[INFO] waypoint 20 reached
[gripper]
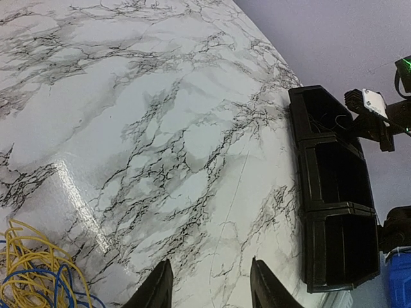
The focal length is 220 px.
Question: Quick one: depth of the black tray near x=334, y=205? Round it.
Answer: Around 28 centimeters.

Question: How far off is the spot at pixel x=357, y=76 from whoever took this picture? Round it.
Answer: Around 45 centimeters.

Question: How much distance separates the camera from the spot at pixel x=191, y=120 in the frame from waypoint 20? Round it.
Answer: Around 27 centimeters.

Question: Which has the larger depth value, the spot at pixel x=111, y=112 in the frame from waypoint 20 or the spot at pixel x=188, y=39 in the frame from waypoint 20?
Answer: The spot at pixel x=188, y=39 in the frame from waypoint 20.

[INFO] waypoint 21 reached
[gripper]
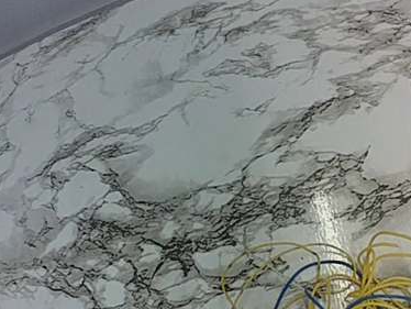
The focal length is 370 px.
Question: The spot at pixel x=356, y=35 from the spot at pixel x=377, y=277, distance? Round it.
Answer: Around 22 centimeters.

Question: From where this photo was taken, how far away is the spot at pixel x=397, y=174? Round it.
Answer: Around 25 centimeters.

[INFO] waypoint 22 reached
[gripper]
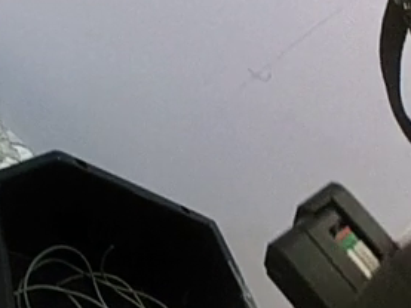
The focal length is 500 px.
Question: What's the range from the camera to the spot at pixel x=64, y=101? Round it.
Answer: Around 45 centimeters.

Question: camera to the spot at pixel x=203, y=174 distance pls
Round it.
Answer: Around 44 centimeters.

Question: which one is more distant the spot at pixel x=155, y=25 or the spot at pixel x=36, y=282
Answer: The spot at pixel x=155, y=25.

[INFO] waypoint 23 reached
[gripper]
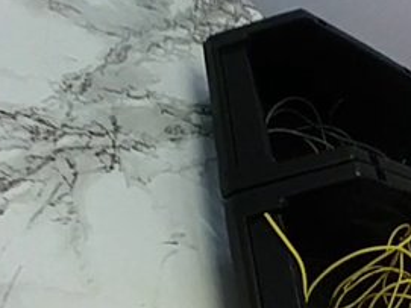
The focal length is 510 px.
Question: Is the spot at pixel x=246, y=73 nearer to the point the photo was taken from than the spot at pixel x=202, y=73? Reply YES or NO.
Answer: YES.

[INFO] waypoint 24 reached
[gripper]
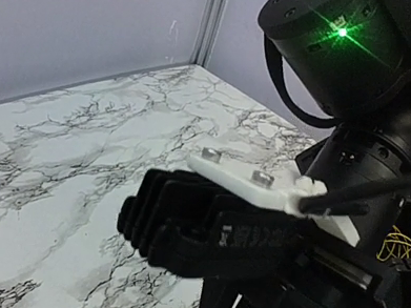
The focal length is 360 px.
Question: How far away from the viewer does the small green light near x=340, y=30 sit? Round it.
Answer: Around 13 centimeters.

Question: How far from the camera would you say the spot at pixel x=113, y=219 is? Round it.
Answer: Around 38 centimeters.

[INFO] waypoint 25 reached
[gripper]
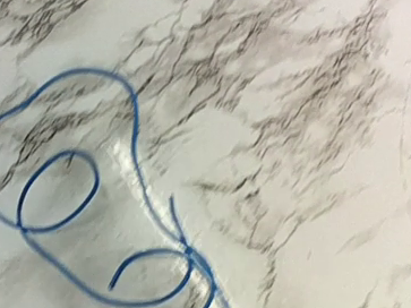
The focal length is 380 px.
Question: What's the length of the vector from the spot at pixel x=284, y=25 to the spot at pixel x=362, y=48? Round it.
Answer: Around 5 centimeters.

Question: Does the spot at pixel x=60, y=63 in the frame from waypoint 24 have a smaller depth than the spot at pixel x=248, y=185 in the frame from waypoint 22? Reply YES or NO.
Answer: NO.

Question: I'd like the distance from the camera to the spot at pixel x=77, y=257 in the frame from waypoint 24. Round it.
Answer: Around 33 centimeters.

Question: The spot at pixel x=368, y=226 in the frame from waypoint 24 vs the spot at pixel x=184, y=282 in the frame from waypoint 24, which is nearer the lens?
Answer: The spot at pixel x=368, y=226 in the frame from waypoint 24.

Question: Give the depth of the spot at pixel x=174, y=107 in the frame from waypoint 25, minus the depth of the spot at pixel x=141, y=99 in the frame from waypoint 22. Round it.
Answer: -26 centimeters.

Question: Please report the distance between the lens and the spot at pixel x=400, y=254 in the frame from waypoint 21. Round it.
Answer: Around 22 centimeters.

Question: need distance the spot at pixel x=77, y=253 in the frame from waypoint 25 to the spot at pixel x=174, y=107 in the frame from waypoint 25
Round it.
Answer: Around 8 centimeters.

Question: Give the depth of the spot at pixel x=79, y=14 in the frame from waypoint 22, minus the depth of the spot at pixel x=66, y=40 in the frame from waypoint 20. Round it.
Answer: 22 centimeters.

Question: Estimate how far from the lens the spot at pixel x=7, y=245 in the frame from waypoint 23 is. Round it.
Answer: Around 20 centimeters.

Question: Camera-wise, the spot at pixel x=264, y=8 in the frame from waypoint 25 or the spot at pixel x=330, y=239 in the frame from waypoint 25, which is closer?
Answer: The spot at pixel x=330, y=239 in the frame from waypoint 25.

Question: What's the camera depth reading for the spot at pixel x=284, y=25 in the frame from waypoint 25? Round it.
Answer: Around 21 centimeters.

